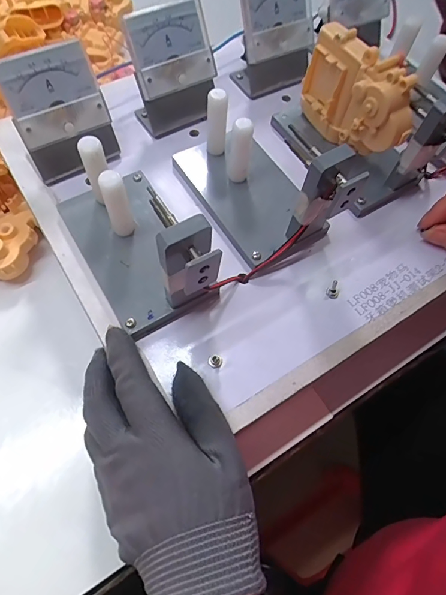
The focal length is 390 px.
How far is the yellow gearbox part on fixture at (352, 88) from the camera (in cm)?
30.2
